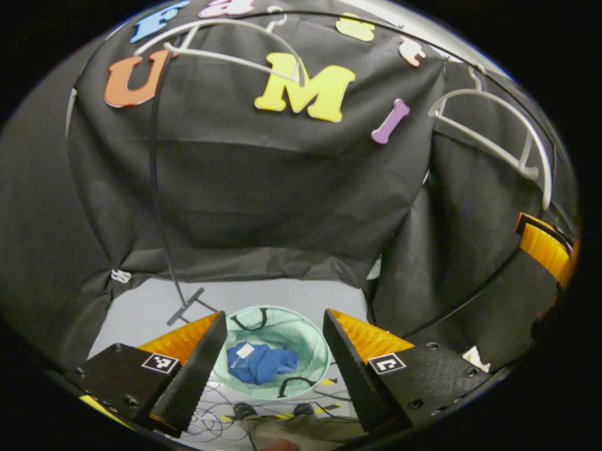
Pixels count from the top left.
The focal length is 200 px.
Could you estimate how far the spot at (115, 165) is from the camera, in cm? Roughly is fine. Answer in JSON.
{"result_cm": 47}

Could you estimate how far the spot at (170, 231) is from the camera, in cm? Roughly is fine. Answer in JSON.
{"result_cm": 81}

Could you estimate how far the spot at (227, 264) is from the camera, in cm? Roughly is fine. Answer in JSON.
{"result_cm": 113}

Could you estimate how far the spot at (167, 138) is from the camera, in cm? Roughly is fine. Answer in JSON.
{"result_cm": 52}

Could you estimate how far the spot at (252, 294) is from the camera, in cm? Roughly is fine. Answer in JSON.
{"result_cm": 115}

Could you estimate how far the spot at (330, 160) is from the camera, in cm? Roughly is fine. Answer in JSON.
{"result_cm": 80}

